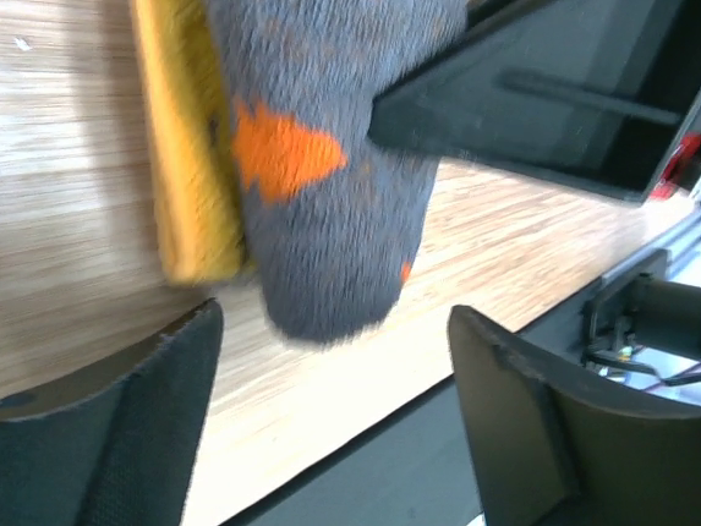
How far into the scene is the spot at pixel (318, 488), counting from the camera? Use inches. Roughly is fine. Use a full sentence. The depth of the spot at pixel (318, 488) is 8 inches.
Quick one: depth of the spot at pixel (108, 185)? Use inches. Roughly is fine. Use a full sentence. In this image, the depth of the spot at pixel (108, 185) is roughly 5 inches.
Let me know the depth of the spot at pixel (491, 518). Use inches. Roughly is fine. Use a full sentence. Looking through the camera, the spot at pixel (491, 518) is about 4 inches away.
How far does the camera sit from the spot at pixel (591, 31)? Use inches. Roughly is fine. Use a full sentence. From the viewpoint of this photo, the spot at pixel (591, 31) is 5 inches away.
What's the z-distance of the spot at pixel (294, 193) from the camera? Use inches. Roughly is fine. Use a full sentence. From the lens, the spot at pixel (294, 193) is about 5 inches away.
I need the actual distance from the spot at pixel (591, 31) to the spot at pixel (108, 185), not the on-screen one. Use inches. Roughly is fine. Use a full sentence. The actual distance between the spot at pixel (591, 31) and the spot at pixel (108, 185) is close to 5 inches.
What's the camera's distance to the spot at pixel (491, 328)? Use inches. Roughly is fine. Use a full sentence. From the lens, the spot at pixel (491, 328) is about 5 inches away.
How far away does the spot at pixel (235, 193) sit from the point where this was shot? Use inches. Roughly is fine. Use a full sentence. The estimated depth of the spot at pixel (235, 193) from the camera is 5 inches.
